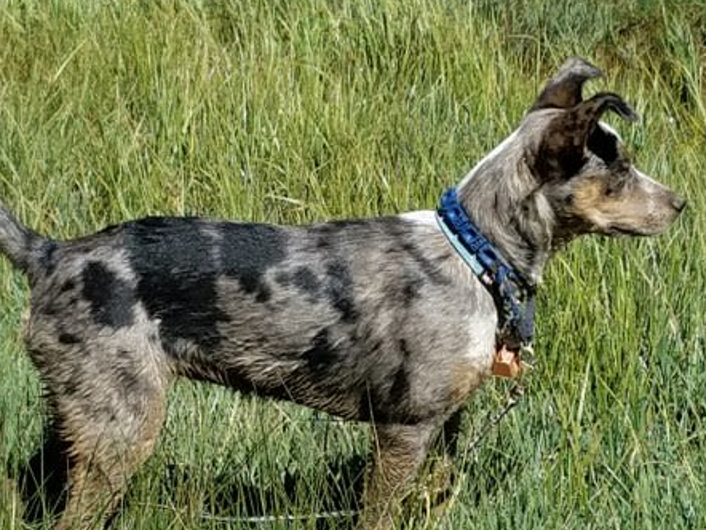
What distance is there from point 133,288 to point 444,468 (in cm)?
98

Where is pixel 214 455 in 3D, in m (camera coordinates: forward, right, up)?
(4.79, -0.39, -0.54)

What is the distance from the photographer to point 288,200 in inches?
247

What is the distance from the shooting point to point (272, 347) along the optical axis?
4537 millimetres

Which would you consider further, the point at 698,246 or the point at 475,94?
the point at 475,94

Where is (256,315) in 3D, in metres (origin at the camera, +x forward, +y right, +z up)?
(4.50, -0.26, -0.13)

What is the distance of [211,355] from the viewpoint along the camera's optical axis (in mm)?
4510

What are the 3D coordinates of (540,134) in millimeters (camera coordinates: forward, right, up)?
(4579, 514, 357)

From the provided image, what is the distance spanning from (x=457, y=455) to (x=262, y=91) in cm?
268

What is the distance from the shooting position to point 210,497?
4.57m

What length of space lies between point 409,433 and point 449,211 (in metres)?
0.62

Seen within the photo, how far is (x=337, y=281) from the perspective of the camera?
180 inches

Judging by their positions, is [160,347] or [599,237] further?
[599,237]

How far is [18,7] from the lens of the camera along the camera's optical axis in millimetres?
8149

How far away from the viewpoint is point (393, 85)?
750 centimetres

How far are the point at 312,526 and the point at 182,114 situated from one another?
123 inches

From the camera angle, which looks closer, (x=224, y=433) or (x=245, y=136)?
(x=224, y=433)

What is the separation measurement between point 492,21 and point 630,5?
1.46 metres

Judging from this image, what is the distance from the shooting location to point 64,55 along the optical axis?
7.67 metres

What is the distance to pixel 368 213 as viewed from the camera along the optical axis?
624cm

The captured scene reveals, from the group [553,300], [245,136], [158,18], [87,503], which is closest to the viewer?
[87,503]

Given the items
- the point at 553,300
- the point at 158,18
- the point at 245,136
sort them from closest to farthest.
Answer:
the point at 553,300, the point at 245,136, the point at 158,18

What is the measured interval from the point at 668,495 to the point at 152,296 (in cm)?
143
